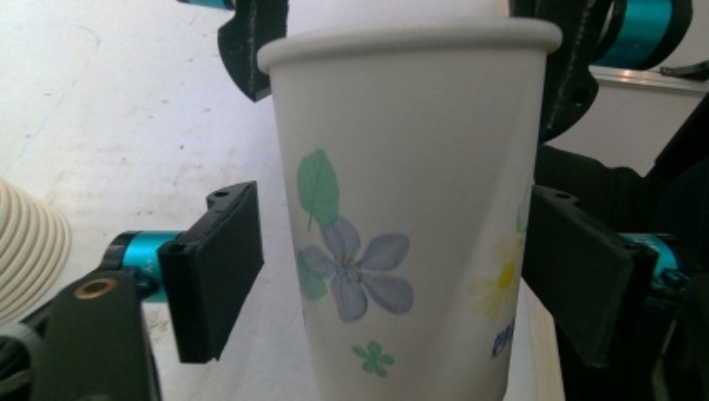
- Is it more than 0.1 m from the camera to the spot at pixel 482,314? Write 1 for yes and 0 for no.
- 0
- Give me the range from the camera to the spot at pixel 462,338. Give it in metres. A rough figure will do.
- 0.07 m.
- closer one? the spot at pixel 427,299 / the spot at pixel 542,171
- The spot at pixel 427,299.
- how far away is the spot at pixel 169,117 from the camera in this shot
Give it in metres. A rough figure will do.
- 0.24 m.
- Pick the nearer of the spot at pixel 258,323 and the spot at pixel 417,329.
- The spot at pixel 417,329.
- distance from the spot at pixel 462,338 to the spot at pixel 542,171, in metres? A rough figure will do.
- 0.30 m.
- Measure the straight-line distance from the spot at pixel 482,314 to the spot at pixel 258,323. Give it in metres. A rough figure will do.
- 0.13 m.
